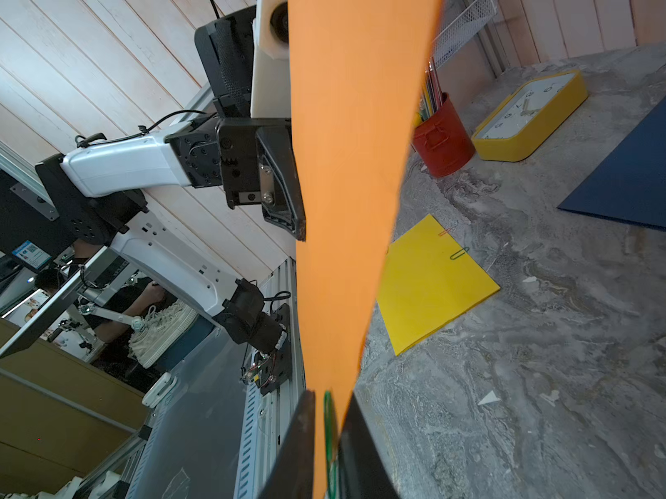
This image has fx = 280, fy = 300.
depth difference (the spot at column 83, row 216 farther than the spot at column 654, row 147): 5.0 cm
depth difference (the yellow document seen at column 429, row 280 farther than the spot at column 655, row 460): 22.9 cm
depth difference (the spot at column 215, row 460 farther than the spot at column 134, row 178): 16.3 cm
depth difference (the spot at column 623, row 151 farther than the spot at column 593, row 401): 11.5 cm
